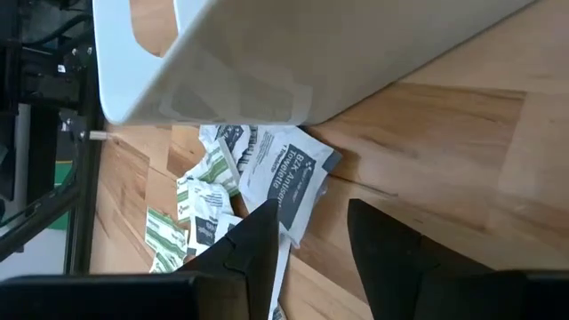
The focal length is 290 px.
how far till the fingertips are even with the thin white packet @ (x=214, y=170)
7.8 centimetres
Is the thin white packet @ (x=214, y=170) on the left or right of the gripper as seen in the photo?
Left
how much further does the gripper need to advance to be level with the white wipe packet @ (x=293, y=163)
3.0 centimetres
